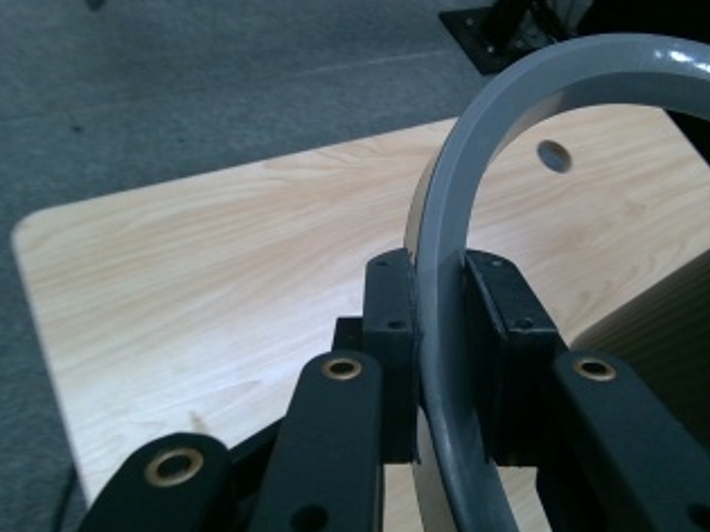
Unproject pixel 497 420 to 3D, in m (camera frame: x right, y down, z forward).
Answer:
(0.023, 0.025, 0.078)

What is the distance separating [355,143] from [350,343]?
0.456m

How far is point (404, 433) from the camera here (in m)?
0.080

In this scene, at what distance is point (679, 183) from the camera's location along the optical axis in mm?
616

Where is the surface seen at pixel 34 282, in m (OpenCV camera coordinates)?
(-0.238, 0.013, 0.383)

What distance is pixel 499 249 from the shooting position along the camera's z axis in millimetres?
498

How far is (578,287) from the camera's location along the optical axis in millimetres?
499

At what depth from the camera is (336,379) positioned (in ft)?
0.230

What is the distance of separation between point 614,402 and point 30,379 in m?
1.104

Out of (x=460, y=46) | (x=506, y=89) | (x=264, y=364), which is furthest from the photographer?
(x=460, y=46)

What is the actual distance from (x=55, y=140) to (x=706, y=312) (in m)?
1.302

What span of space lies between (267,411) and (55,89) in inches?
47.29

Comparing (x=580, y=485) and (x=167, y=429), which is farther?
(x=167, y=429)

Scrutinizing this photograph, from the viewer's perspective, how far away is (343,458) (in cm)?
5.6

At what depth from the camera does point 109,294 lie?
391 millimetres

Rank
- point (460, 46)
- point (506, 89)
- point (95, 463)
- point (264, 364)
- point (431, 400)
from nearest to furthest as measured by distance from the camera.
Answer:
point (431, 400), point (506, 89), point (95, 463), point (264, 364), point (460, 46)

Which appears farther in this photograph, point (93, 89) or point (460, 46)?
point (460, 46)

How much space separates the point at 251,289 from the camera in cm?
41.8

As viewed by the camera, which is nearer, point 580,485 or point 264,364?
point 580,485

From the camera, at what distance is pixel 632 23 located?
1.403 meters

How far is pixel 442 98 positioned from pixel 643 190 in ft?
3.425

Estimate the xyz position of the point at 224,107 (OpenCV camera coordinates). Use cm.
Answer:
(-34.3, -42.1, 132.5)

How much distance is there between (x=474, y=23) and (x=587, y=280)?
59.42 inches
